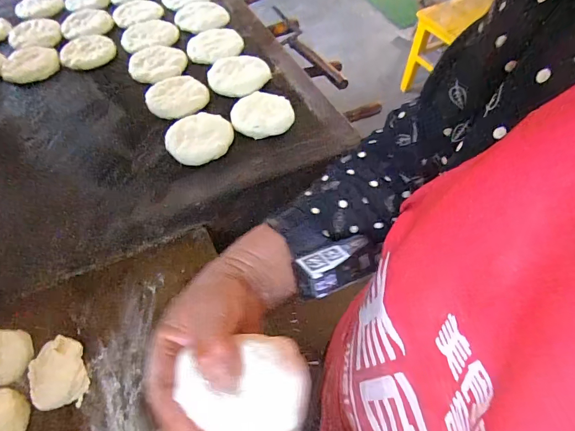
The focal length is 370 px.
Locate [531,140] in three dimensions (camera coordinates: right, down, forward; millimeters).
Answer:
(114, -35, 180)

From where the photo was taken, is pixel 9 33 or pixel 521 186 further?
pixel 9 33

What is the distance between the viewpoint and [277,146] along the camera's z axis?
0.674 m

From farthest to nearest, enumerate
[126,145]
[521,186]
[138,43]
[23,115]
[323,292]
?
[138,43] → [23,115] → [126,145] → [323,292] → [521,186]

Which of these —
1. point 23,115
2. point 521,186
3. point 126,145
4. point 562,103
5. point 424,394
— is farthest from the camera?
point 23,115

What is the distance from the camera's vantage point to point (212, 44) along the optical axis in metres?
0.829

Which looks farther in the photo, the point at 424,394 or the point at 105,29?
the point at 105,29

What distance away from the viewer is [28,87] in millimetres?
790

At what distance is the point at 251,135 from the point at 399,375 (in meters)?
0.519

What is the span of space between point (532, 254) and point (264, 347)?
6.22 inches

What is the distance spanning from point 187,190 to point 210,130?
12.4 centimetres

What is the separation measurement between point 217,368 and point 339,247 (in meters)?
0.130

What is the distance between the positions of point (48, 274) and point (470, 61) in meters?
0.637

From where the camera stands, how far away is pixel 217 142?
64.7cm

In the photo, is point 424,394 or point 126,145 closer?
point 424,394

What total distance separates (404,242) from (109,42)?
872mm

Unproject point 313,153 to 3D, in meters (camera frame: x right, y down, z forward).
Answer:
(0.045, -0.109, 0.662)

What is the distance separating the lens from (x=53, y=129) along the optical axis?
0.707m

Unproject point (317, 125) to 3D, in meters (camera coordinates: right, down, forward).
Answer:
(0.055, -0.170, 0.704)

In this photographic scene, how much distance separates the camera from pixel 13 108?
2.464ft

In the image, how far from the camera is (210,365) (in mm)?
220

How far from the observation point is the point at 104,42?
85.0cm

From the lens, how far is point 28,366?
483mm
